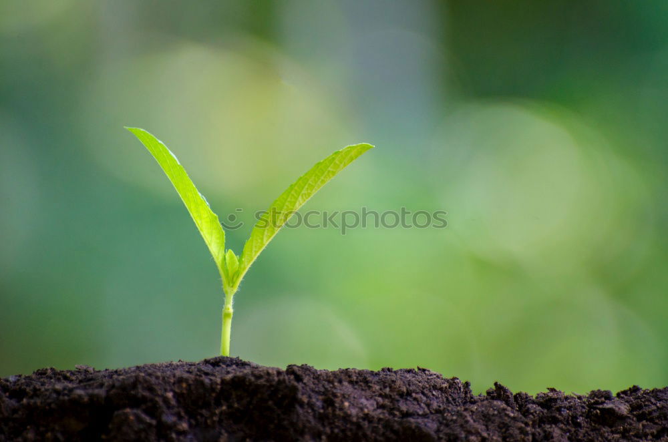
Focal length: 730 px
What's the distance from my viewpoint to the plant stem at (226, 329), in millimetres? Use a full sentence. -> In camera coordinates, the plant stem at (226, 329) has a depth of 175 millimetres.
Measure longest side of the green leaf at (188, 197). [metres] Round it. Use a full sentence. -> Along its longest axis, the green leaf at (188, 197) measures 0.04 metres.
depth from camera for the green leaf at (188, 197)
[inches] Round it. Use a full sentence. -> Measured from the camera, the green leaf at (188, 197) is 7 inches away.
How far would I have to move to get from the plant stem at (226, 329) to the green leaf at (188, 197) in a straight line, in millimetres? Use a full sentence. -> In the real scene, the plant stem at (226, 329) and the green leaf at (188, 197) are separated by 33 millimetres, point to point.
